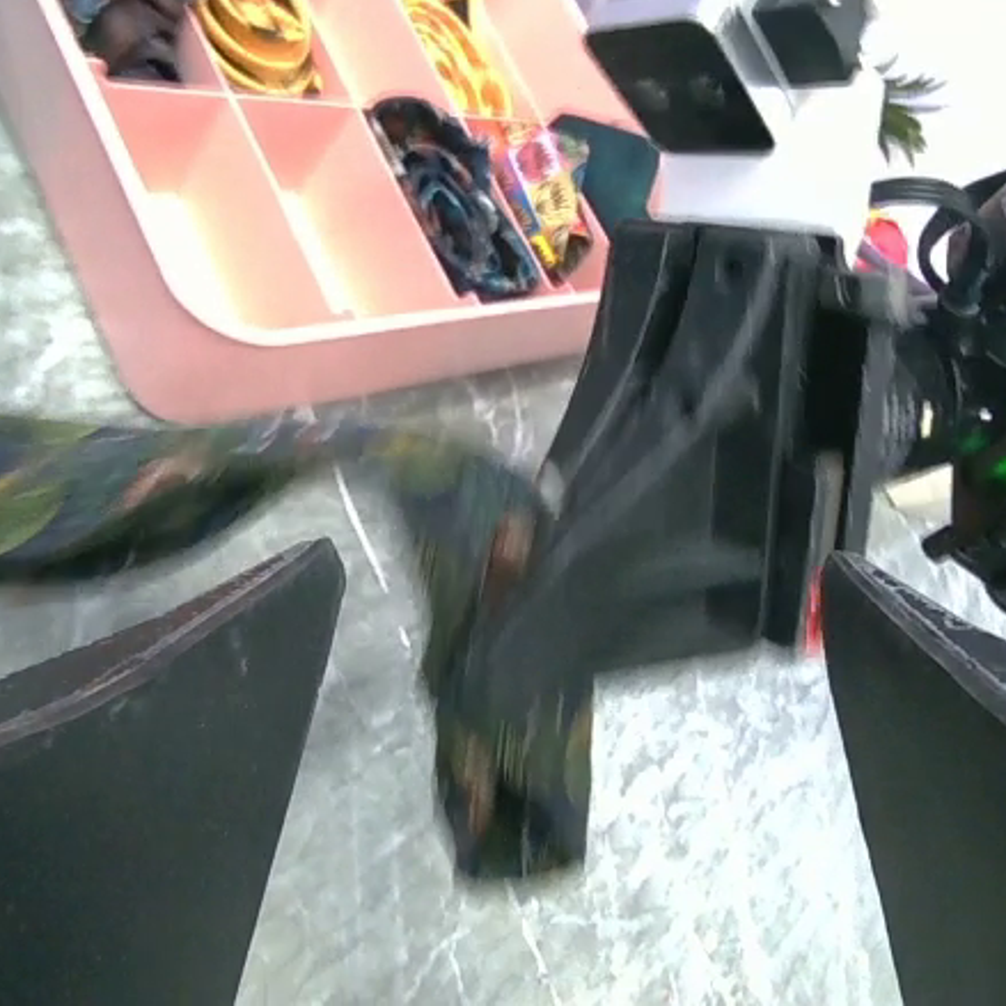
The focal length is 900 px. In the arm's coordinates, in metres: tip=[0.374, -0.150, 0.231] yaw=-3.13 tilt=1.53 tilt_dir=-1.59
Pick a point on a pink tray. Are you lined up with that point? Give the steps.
Pink tray: at (260, 273)
Where the gripper would land if lowered straight down: (445, 655)
Error right in the picture ~ -0.042 m
Error up in the picture ~ 0.196 m
Picture right, in the arm's axes = (cos(yaw), sin(yaw)) = (cos(-3.13), sin(-3.13)) = (-1.000, -0.012)
Picture up, in the arm's axes = (-sin(yaw), cos(yaw)) = (0.012, -1.000)
Move = error right * picture right + error up * picture up = -0.042 * (-1.000, -0.012) + 0.196 * (0.012, -1.000) = (0.044, -0.195) m
Goal = tip + move = (0.374, -0.150) + (0.044, -0.195) = (0.418, -0.345) m
Distance to move = sqrt(0.044**2 + (-0.195)**2) = 0.200 m
Lined up (within 0.02 m)? 0.200 >= 0.02, so no
